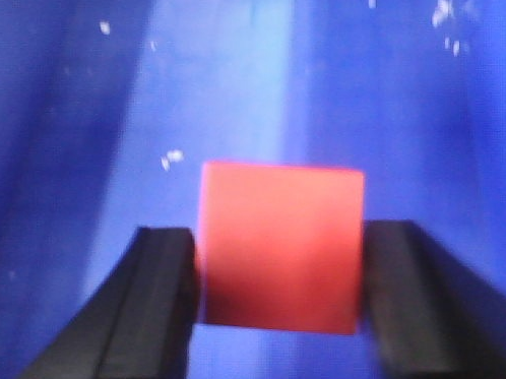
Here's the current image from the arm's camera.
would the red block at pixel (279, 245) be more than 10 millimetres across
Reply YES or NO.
YES
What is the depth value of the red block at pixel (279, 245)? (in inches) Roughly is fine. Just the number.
4
